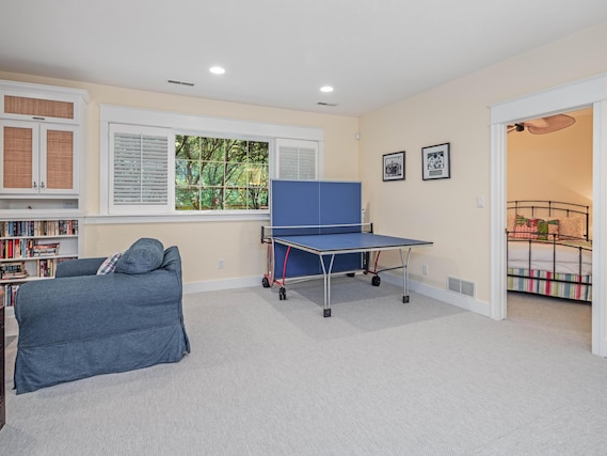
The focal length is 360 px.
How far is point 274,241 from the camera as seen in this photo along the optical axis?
458 centimetres

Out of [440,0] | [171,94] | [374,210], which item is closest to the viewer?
[440,0]

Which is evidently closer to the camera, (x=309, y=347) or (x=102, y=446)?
(x=102, y=446)

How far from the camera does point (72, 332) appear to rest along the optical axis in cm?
235

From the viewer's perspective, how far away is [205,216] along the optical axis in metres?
4.77

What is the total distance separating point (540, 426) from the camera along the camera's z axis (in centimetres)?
185

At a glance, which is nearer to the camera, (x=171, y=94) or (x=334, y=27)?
(x=334, y=27)

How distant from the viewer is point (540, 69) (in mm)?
3169

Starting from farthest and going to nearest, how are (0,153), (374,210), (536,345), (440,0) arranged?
(374,210), (0,153), (536,345), (440,0)

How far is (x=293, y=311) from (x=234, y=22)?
2.74m

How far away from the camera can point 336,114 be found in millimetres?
5532

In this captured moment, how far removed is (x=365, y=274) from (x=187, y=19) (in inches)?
160

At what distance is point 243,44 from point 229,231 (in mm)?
2488

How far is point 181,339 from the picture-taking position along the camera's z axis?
2689mm

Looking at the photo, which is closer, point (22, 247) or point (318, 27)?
point (318, 27)

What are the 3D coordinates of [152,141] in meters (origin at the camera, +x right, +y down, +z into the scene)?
(-1.85, -1.05, 4.45)

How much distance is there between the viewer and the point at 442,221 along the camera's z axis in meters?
4.25

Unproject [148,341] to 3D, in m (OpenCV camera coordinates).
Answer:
(-1.09, 0.80, 2.57)

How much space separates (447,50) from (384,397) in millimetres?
2941

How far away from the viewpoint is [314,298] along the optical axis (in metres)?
4.40

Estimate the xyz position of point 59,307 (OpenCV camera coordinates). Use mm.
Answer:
(-1530, 495, 2293)

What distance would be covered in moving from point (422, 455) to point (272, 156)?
13.9 ft

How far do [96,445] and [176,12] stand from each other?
108 inches
